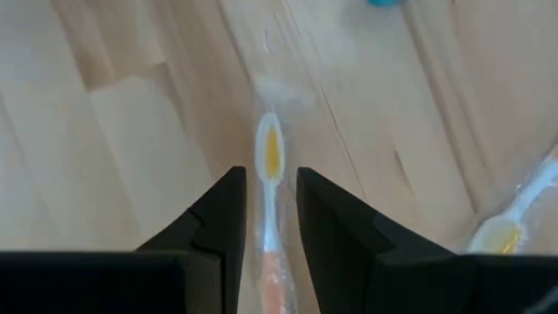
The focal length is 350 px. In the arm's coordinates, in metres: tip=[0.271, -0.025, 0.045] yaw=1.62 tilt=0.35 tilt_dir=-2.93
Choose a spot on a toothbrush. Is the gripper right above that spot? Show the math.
Toothbrush: pixel (270, 161)
Where the gripper would land: (267, 158)
Gap right in the image: about 0.001 m
Gap up in the image: about -0.002 m
Image right, in the arm's axes = (cos(yaw), sin(yaw)) = (cos(1.62), sin(1.62)) = (-0.049, 0.999)
Image up, in the arm's axes = (-sin(yaw), cos(yaw)) = (-0.999, -0.049)
Move = gap right * image right + gap up * image up = 0.001 * (-0.049, 0.999) + (-0.002) * (-0.999, -0.049) = (0.002, 0.001) m
New position = tip + move = (0.271, -0.025) + (0.002, 0.001) = (0.273, -0.024) m
Distance to move = sqrt(0.002^2 + 0.001^2) = 0.002 m
Lined up (within 0.02 m)? 0.002 < 0.02, so yes
